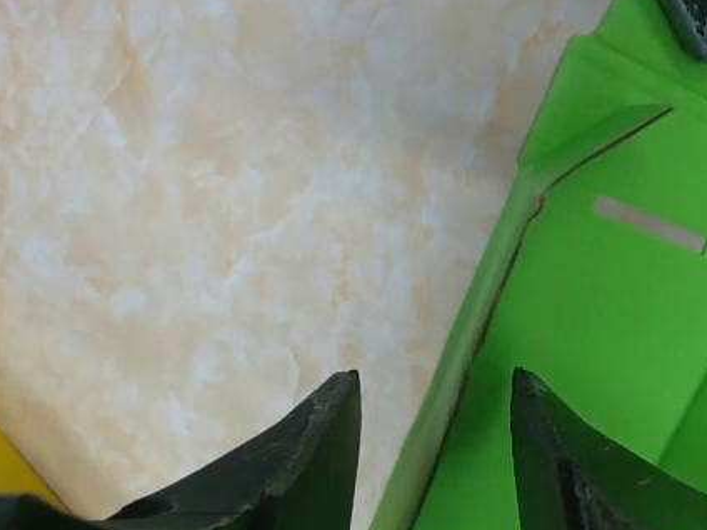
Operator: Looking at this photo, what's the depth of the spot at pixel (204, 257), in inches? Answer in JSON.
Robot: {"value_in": 12.8}
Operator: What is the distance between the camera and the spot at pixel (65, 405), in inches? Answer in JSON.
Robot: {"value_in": 14.5}
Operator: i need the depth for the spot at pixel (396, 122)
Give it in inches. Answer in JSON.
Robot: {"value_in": 10.9}
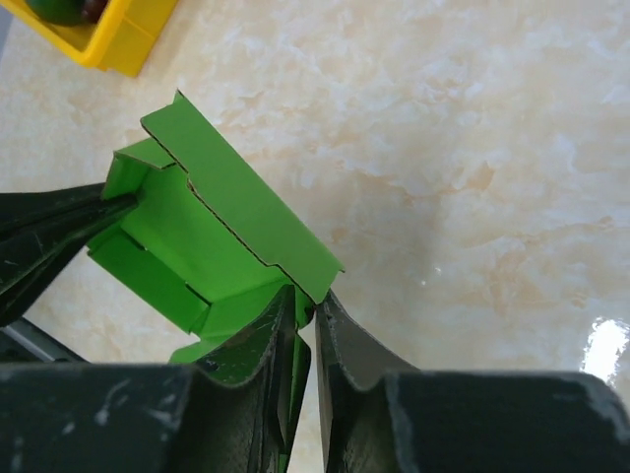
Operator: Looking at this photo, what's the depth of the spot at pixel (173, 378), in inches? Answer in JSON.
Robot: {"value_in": 1.3}
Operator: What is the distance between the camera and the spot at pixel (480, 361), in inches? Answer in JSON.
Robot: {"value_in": 10.1}
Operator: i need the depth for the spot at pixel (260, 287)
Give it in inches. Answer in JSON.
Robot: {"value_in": 8.2}
